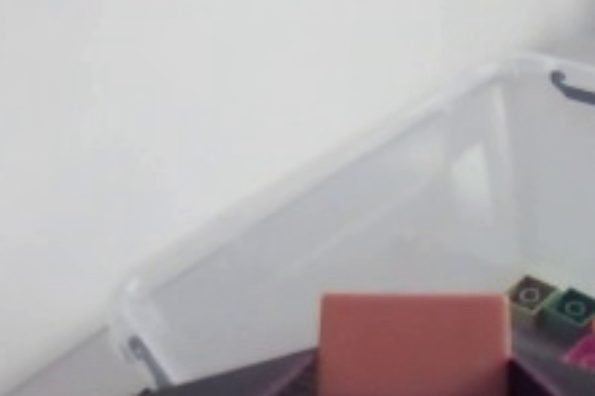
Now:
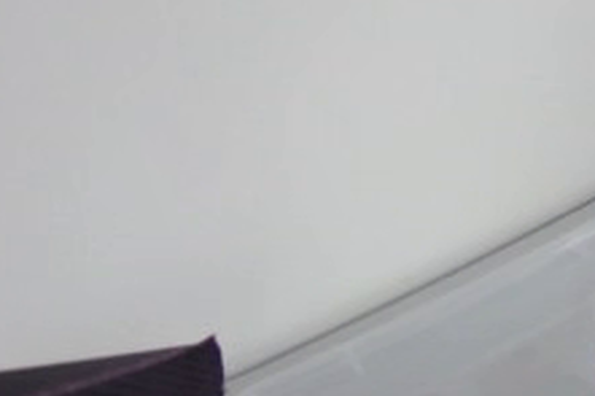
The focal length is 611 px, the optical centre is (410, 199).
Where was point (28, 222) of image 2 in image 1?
out of view
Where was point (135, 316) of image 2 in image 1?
[22, 262]
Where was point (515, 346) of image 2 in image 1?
[393, 207]
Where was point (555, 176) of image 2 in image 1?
[421, 74]
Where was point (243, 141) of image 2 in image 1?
[106, 65]
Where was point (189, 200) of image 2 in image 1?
[59, 132]
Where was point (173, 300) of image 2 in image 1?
[56, 239]
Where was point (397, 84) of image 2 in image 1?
out of view
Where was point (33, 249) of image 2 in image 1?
out of view
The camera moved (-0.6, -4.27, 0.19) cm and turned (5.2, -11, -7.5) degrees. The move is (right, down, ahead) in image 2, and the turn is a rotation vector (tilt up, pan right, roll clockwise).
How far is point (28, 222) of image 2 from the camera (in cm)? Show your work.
Match in image 1: out of view, so can't triangulate
Depth by eye ≈ 39.5 cm
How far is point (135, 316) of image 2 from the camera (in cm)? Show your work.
Match in image 1: (22, 262)
Lens distortion: too large to triangulate
Depth by eye ≈ 46.8 cm
